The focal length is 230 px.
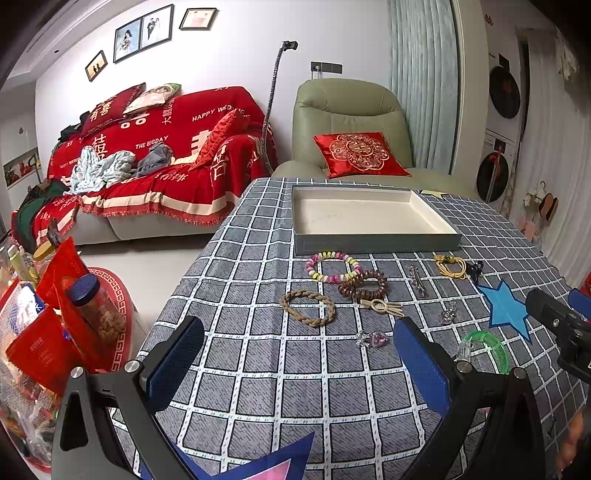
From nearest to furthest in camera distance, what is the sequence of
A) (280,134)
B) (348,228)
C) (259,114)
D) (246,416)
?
1. (246,416)
2. (348,228)
3. (259,114)
4. (280,134)

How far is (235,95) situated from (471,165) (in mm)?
1708

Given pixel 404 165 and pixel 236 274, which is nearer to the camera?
pixel 236 274

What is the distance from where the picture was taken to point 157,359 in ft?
0.223

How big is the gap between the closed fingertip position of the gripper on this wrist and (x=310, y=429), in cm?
10.5

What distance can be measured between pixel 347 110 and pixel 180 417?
1.543 m

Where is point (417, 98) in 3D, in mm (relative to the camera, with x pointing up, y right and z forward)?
(1041, 806, 1123)

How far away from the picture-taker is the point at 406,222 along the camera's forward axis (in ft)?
1.361

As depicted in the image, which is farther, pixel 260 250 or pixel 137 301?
pixel 137 301

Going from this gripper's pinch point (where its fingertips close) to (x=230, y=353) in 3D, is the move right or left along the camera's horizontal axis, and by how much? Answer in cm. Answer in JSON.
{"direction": "left", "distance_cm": 6.6}

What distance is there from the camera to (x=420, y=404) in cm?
14.7

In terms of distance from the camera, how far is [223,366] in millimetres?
190

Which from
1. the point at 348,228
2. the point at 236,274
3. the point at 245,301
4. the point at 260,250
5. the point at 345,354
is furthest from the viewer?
the point at 348,228

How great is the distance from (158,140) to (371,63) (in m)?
1.825

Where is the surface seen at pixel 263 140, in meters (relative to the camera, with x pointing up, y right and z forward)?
(0.508, -0.156, 0.931)

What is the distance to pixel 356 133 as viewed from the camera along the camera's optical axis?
1143mm

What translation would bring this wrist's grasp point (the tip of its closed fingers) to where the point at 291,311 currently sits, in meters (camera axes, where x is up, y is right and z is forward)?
(-0.029, -0.007, 0.108)

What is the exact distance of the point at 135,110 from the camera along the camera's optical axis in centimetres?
115.3

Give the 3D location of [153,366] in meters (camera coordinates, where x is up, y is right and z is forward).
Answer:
(-0.042, -0.053, 0.064)

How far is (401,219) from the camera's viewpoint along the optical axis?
0.424 m

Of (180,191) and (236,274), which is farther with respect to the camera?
(180,191)

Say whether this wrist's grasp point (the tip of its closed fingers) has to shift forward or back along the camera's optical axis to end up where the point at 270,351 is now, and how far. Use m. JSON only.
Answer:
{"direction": "forward", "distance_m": 0.072}

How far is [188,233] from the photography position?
3.791 feet

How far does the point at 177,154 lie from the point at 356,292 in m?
1.627

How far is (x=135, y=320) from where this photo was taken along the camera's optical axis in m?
0.466

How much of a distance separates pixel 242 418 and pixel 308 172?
86.9 cm

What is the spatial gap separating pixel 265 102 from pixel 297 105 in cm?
46.9
